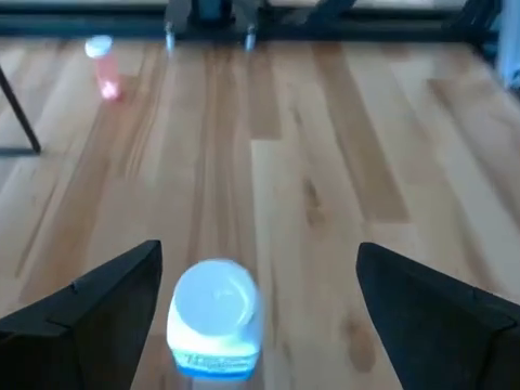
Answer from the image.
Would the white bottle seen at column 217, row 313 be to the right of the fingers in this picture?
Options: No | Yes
No
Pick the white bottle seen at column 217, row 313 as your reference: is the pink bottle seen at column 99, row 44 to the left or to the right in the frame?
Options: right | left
left
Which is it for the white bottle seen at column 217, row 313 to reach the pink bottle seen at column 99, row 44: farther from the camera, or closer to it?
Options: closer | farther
farther
